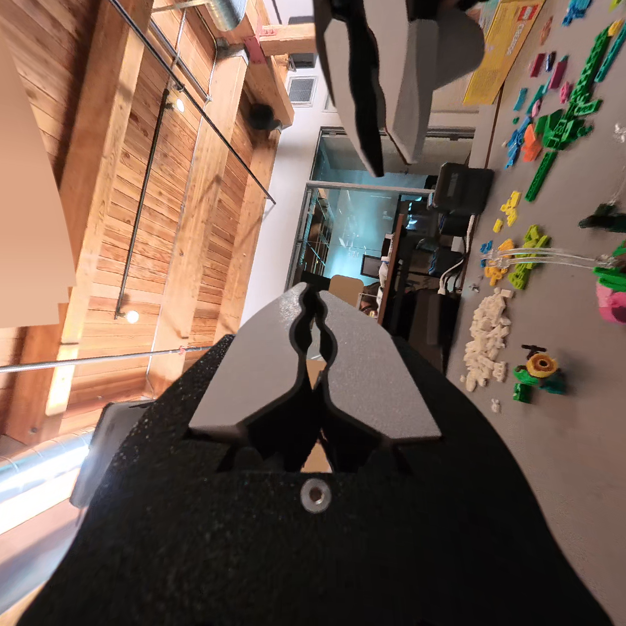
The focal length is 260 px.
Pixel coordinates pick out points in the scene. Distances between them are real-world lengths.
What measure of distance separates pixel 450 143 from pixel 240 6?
3.24 m

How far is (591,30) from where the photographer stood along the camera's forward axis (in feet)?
0.84

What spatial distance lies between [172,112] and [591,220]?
3.90 metres

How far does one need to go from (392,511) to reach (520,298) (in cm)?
32.1

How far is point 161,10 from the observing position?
2.35 meters

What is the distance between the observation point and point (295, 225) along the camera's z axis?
4.34 metres

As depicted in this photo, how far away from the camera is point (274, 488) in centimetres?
5.0

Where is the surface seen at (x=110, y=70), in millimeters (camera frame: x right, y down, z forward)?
(-1554, -1862, 2018)

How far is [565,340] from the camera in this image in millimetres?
205

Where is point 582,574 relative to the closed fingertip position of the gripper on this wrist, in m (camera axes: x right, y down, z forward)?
(0.156, 0.161, 0.009)

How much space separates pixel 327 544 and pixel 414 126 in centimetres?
17.1

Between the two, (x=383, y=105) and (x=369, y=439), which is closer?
(x=369, y=439)

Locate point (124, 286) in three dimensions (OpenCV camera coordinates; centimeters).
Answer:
(-190.2, -26.5, 264.8)

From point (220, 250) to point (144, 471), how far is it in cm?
445.6

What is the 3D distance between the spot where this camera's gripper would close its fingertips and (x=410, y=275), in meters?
3.79

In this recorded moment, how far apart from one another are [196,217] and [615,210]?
3.63 m

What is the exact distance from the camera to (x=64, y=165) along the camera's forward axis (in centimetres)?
208.5

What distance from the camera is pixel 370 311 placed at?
7.069 ft

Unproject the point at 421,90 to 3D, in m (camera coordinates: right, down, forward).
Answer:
(0.053, -0.108, 0.127)

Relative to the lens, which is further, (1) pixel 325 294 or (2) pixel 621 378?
(2) pixel 621 378

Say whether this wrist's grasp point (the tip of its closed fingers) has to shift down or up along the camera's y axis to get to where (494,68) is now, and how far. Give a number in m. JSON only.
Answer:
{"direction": "up", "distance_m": 0.448}

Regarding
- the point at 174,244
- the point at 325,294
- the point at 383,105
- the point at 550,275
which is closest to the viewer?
the point at 325,294

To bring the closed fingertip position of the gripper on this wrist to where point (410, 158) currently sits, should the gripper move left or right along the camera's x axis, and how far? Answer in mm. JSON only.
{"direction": "right", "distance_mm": 54}

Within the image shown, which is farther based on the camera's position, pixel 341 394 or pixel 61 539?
pixel 61 539

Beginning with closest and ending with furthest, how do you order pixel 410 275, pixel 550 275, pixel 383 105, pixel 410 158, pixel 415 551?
pixel 415 551, pixel 410 158, pixel 383 105, pixel 550 275, pixel 410 275

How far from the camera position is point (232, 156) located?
154.91 inches

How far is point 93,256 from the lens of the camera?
81.36 inches
